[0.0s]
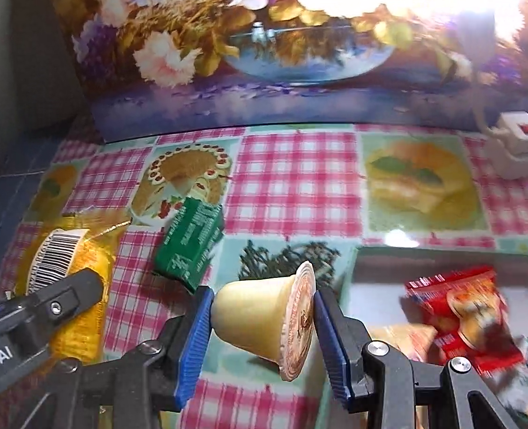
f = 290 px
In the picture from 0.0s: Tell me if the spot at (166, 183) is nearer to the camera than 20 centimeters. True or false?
False
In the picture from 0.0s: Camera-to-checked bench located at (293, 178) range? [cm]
About 27.0 centimeters
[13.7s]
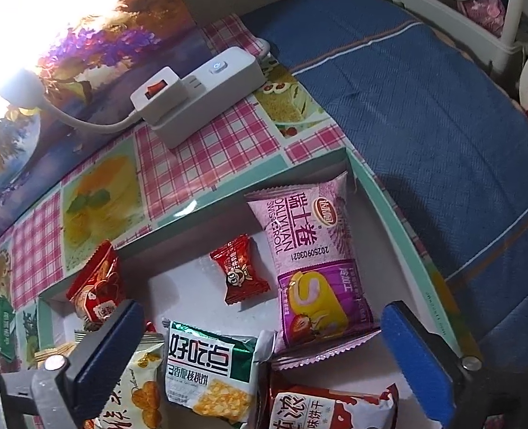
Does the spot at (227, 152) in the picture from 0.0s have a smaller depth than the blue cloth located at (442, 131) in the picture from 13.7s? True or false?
False
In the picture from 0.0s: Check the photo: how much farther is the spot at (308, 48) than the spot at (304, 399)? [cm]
About 8.0 centimeters
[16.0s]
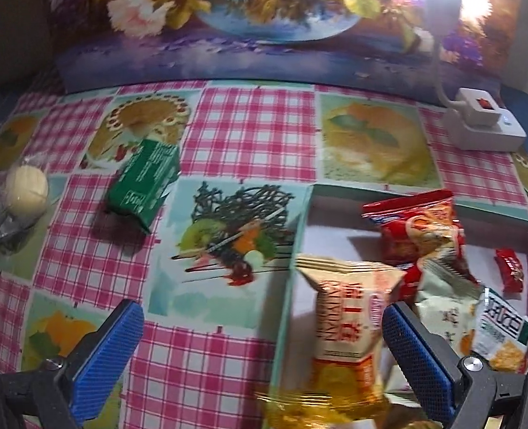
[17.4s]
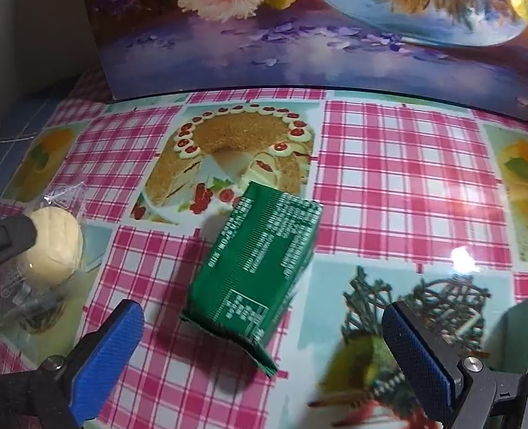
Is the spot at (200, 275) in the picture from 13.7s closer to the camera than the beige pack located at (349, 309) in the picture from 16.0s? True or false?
False
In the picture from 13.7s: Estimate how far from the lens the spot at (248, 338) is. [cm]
About 15.8 centimeters
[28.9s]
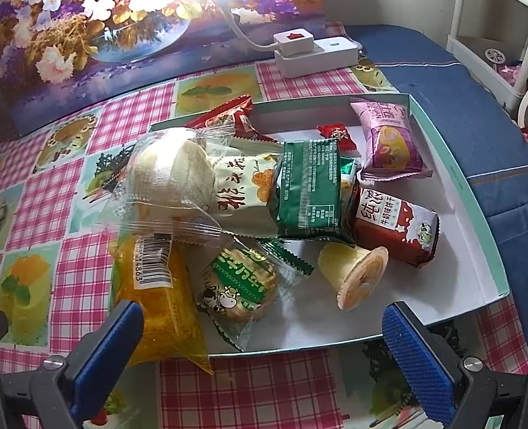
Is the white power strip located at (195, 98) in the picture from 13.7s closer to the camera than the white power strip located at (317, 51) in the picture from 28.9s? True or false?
True
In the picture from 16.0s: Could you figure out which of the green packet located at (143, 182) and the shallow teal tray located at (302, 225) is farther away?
The green packet
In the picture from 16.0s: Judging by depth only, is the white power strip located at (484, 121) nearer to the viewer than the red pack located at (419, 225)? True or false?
False
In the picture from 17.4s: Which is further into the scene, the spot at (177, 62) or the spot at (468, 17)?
The spot at (177, 62)
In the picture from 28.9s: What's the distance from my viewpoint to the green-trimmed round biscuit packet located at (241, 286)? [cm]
About 18.8 centimeters
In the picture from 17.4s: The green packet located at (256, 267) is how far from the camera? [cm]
About 12.0 centimeters
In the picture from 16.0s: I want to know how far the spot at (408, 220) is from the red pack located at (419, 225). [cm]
About 0.9 centimeters
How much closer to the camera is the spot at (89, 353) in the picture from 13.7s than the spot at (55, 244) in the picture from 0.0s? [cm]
5.3 centimeters
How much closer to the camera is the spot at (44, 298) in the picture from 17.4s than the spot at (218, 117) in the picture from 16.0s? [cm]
13.8 centimeters
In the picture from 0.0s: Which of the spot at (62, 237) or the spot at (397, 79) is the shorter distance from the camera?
The spot at (62, 237)
